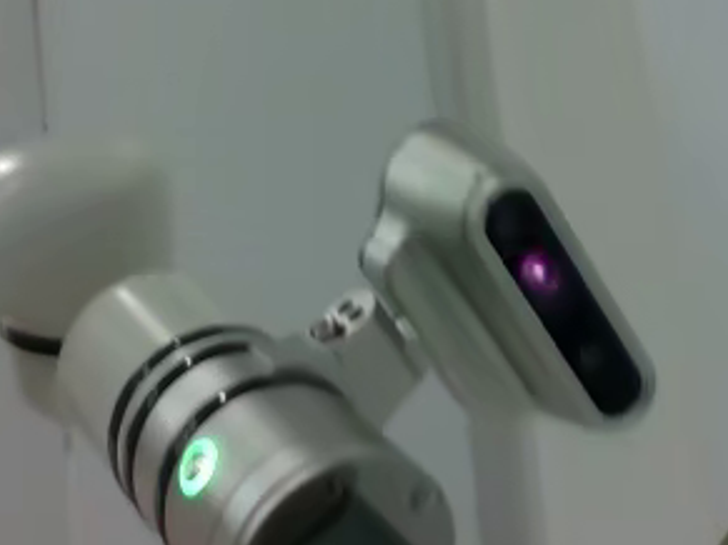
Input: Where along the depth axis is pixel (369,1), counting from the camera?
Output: approximately 1.28 m
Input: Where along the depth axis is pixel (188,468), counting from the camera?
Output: approximately 0.35 m
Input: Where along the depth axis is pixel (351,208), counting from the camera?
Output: approximately 1.25 m
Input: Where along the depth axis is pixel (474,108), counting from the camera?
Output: approximately 1.21 m
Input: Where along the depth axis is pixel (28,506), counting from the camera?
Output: approximately 1.29 m
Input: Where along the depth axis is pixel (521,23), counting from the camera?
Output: approximately 1.09 m
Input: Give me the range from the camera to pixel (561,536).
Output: approximately 1.07 m
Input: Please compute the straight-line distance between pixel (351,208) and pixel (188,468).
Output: approximately 0.91 m
